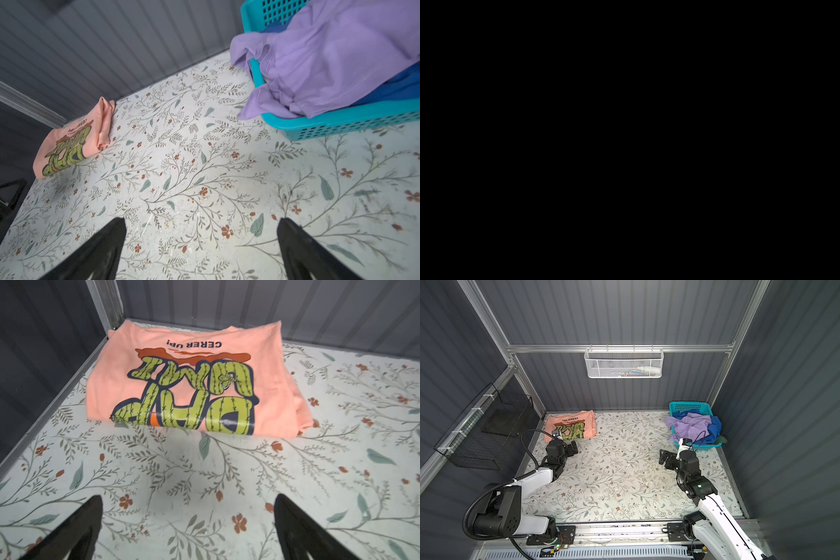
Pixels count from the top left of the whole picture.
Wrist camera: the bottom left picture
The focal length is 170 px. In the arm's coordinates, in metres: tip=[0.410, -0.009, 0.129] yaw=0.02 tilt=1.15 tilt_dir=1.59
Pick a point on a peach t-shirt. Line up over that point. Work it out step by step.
Peach t-shirt: pixel (111, 377)
Going straight down, the gripper lands at: (186, 530)
Error right in the picture ≈ -0.106 m
Error up in the picture ≈ 0.169 m
Picture right, in the arm's axes = (cos(yaw), sin(yaw)) = (cos(0.02), sin(0.02)) = (1.000, 0.020)
Picture up, in the arm's axes = (-sin(yaw), cos(yaw)) = (-0.020, 1.000)
Move = error right × picture right + error up × picture up = -0.106 × (1.000, 0.020) + 0.169 × (-0.020, 1.000) = (-0.109, 0.167) m
Goal = tip + move = (0.410, -0.009) + (-0.109, 0.167) = (0.301, 0.158) m
Distance to move = √((-0.109)² + 0.167²) = 0.199 m
Already lined up (within 0.02 m)? 0.199 ≥ 0.02, so no
